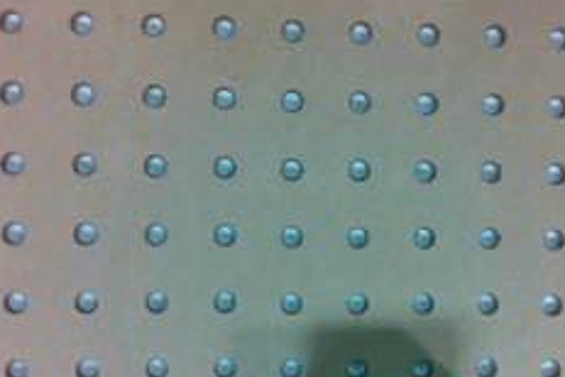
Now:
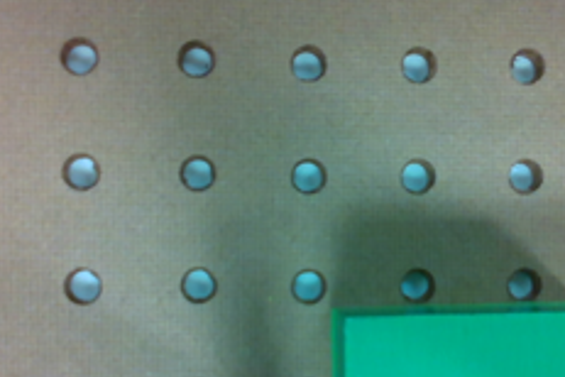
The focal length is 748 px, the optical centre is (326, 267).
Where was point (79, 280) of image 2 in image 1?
[154, 364]
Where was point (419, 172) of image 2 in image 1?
[359, 299]
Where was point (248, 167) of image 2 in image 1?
[255, 299]
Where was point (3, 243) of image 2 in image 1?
[110, 344]
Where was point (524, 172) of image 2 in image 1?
[424, 298]
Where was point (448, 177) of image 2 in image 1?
[376, 304]
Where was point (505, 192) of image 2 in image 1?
[410, 313]
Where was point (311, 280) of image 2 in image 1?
[293, 364]
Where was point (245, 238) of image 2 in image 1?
[253, 341]
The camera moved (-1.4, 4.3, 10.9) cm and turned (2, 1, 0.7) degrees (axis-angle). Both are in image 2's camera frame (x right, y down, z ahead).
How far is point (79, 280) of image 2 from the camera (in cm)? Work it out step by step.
Match in image 1: (154, 364)
Lens distortion: small
Without the rotation = (154, 364) rotated by (-2, -1, -0.7) degrees = (141, 393)
Shift in y = 393 - 280 = 113 px
Pixels from centre = 393 - 267 = 126 px
Depth = (focal length * move down - pixels from centre * move ahead) / shift = (748 * 4.3 - 126 * 10.9) / 113 = (3216.4 - 1373.4) / 113 = 1843 / 113 = 16.3 cm
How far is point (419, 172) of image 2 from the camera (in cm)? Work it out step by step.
Match in image 1: (359, 299)
Lens distortion: small
Without the rotation = (359, 299) rotated by (-2, -1, -0.7) degrees = (347, 325)
Shift in y = 325 - 172 = 153 px
Pixels from centre = 325 - 267 = 58 px
Depth = (focal length * move down - pixels from centre * move ahead) / shift = (748 * 4.3 - 58 * 10.9) / 153 = (3216.4 - 632.2) / 153 = 2584.2 / 153 = 16.9 cm
